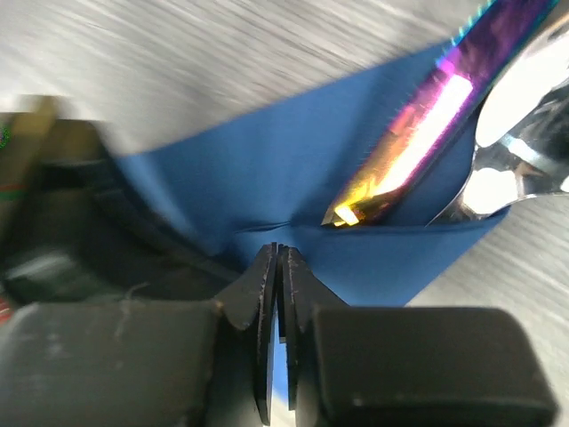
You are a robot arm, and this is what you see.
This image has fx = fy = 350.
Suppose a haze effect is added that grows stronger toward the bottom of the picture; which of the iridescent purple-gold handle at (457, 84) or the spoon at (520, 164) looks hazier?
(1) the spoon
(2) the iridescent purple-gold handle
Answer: (1) the spoon
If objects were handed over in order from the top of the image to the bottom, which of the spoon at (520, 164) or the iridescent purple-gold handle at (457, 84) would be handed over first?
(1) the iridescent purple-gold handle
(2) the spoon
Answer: (1) the iridescent purple-gold handle
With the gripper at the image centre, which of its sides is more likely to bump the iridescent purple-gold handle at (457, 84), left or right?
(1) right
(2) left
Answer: (1) right
